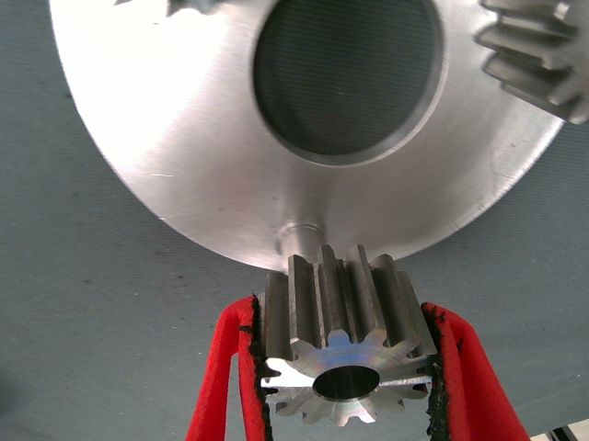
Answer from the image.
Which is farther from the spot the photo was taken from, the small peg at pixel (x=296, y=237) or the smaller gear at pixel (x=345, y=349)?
The small peg.
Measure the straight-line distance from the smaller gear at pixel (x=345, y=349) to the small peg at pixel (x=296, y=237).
Approximately 4.7 cm.
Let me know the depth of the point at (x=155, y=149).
Approximately 9.4 cm.
